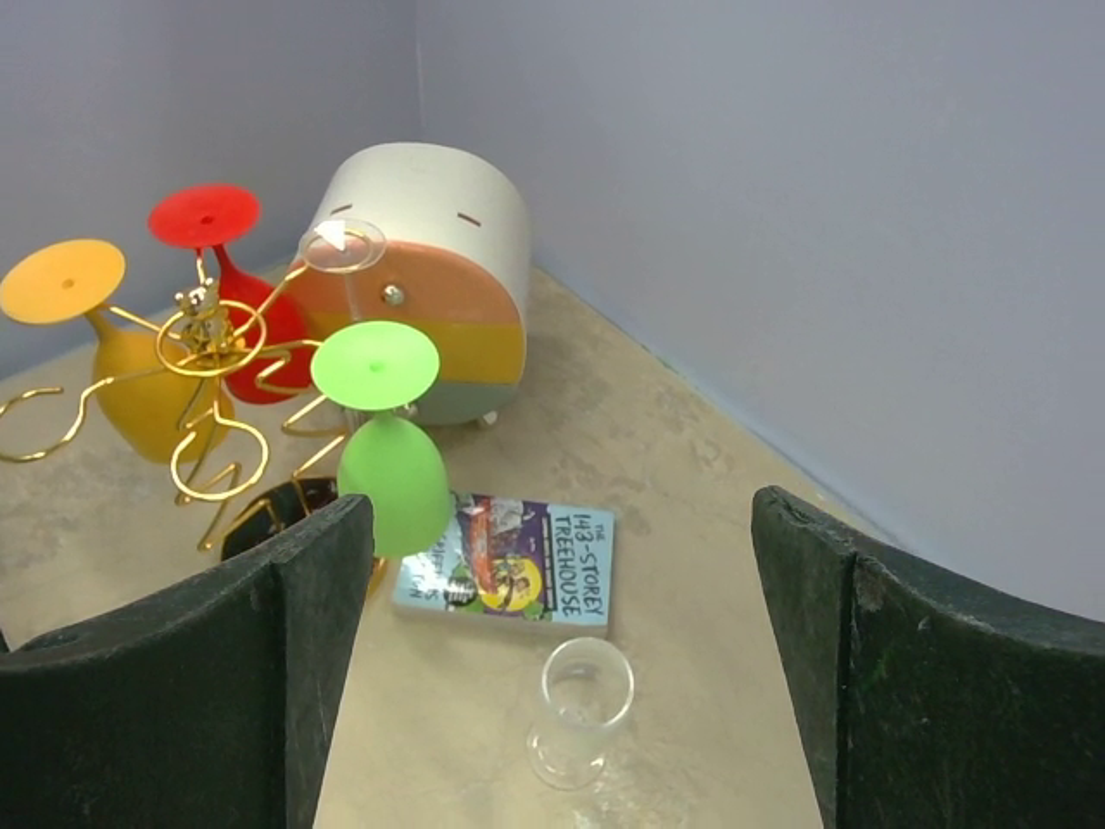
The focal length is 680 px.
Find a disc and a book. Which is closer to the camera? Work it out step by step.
Disc: pixel (377, 363), depth ~ 41.5 cm
Book: pixel (527, 562), depth ~ 65.1 cm
Comparison: 41.5 < 65.1
Closer: disc
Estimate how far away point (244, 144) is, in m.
0.831
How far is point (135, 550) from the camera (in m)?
0.648
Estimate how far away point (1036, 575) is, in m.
0.640
